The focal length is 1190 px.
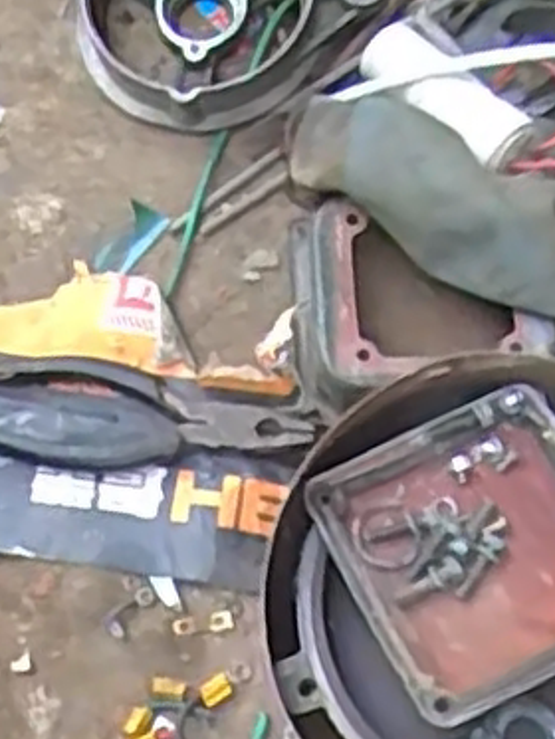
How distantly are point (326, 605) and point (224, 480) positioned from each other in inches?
3.80

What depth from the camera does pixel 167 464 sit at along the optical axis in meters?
0.570

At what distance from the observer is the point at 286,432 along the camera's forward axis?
56.9 centimetres

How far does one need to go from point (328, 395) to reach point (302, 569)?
0.364ft

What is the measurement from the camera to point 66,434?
0.581 meters

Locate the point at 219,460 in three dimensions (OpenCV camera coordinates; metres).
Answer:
(-0.028, 0.044, 0.572)

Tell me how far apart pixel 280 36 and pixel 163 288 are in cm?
15.0

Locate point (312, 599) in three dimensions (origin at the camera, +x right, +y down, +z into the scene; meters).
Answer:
(0.014, 0.094, 0.495)

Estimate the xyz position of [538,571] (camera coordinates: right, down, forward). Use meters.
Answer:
(0.105, 0.082, 0.498)

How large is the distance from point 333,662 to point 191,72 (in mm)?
321

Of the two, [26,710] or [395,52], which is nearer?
[26,710]

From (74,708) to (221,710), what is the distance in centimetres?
6.6

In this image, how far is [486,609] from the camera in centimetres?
49.2

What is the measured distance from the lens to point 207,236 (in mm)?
617

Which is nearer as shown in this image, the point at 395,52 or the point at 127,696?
the point at 127,696

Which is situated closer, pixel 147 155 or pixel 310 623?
pixel 310 623

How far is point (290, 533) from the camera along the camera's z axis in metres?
0.492

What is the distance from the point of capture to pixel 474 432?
0.514 metres

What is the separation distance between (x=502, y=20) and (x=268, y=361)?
0.229m

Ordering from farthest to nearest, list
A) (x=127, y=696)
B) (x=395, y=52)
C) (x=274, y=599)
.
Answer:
(x=395, y=52) > (x=127, y=696) > (x=274, y=599)

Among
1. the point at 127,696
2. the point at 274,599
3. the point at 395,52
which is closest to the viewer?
the point at 274,599

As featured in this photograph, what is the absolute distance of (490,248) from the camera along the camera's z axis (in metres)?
0.542

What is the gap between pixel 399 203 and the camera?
541mm
